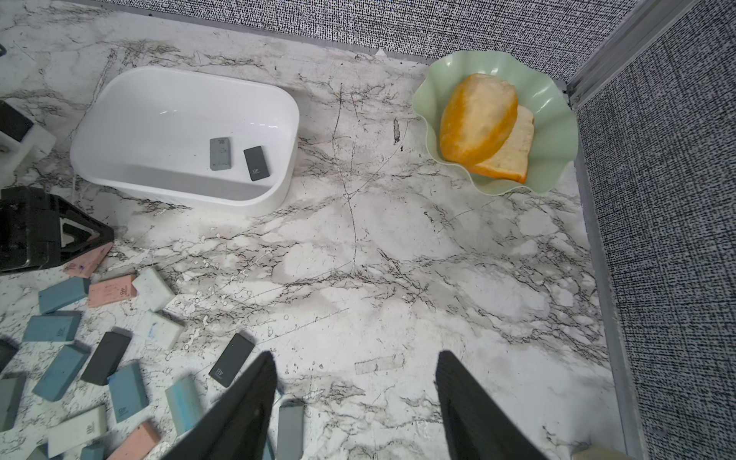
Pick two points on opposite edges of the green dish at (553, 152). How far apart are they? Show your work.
Physical size ~ 21.8 cm
Edges: (428, 74), (564, 168)
Size in the image = sqrt((564 - 428)**2 + (168 - 74)**2) = 165 px
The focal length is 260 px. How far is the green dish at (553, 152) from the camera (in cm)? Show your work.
Distance = focal length * physical size / size in the image = 260 * 21.8 / 165 = 34.4 cm
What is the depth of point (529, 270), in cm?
35.2
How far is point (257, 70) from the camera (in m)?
0.438
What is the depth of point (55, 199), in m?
0.248
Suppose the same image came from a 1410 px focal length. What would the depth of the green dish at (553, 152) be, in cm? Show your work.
Distance = focal length * physical size / size in the image = 1410 * 21.8 / 165 = 186.3 cm
